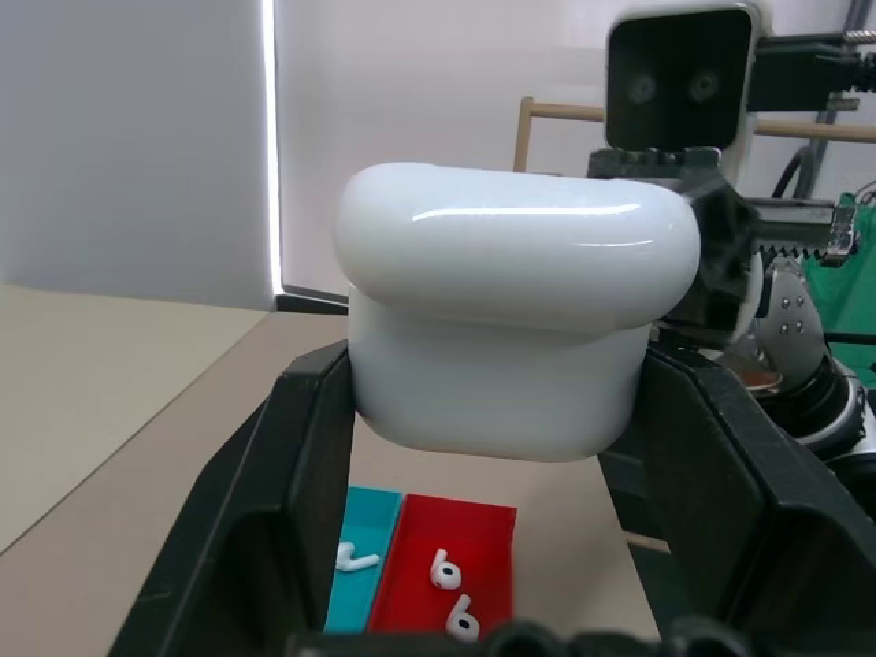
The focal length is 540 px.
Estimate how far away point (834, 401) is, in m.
0.27
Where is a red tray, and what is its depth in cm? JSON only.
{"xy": [475, 533], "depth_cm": 33.8}
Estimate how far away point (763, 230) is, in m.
0.14
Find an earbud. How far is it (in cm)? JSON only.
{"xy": [445, 574], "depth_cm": 30.5}
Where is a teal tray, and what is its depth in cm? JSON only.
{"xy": [372, 509], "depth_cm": 34.0}
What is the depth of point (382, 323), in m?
0.09
